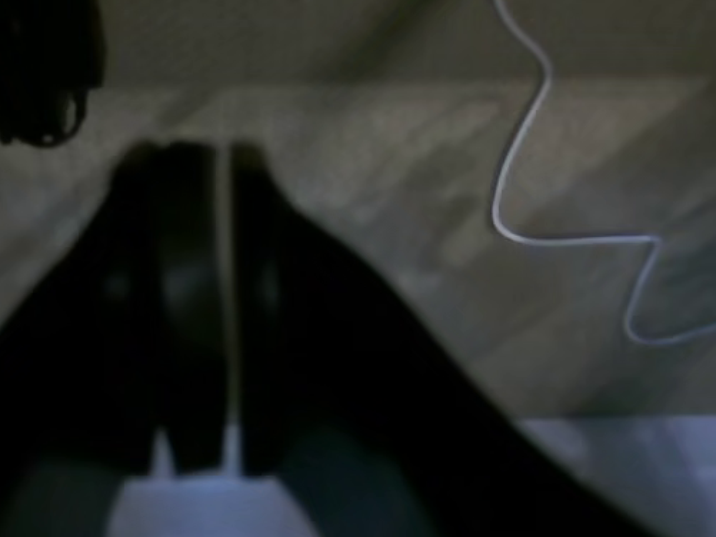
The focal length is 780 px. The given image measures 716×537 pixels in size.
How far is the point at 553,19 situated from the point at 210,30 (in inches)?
12.28

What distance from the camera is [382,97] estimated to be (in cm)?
77.6

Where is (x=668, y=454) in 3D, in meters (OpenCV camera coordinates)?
(0.453, 0.280, 1.279)

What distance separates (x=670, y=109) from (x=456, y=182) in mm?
222

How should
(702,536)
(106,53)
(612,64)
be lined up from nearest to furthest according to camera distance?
(106,53) < (612,64) < (702,536)

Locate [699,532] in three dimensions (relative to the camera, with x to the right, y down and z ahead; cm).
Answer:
(47.2, 37.4, 121.6)

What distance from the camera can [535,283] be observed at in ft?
3.377

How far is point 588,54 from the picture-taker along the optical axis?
31.17 inches

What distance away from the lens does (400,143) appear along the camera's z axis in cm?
82.1

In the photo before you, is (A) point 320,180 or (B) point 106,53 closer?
(B) point 106,53

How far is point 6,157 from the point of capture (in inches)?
29.24

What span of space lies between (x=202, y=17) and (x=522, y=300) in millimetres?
569

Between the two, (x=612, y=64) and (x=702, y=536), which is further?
(x=702, y=536)

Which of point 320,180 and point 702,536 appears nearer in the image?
point 320,180

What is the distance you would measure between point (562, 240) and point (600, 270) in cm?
8.7

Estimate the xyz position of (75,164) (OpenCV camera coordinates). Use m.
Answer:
(-0.289, -0.106, 0.761)

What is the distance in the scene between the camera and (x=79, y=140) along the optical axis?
0.739 meters

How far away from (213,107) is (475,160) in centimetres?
28.7

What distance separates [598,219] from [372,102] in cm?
34.0

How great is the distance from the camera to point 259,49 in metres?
0.705

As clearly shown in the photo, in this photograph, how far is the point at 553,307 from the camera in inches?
42.27

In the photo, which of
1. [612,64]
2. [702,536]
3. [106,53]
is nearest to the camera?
[106,53]

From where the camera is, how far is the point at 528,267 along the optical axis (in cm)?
100.8
